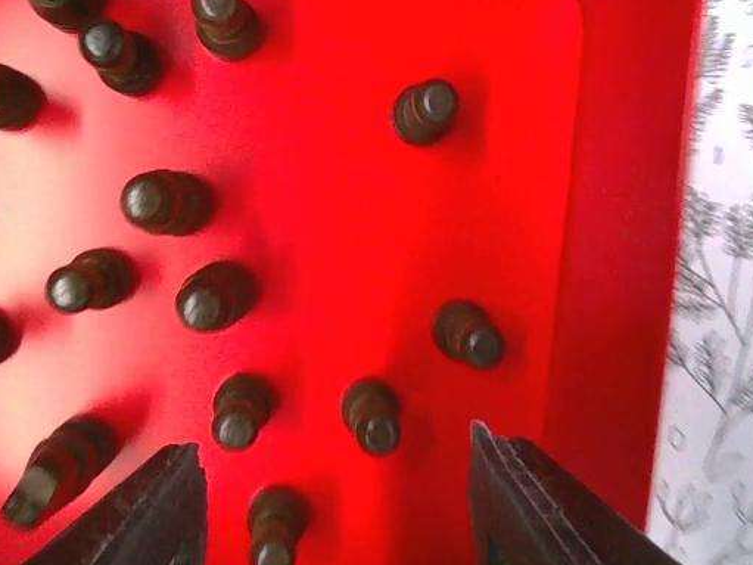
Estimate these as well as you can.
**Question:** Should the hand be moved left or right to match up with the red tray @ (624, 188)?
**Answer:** Right!

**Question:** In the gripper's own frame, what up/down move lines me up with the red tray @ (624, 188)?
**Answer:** Up 0.024 m

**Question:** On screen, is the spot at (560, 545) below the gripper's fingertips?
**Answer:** Yes

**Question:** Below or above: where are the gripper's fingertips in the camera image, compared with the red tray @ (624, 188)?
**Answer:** Below

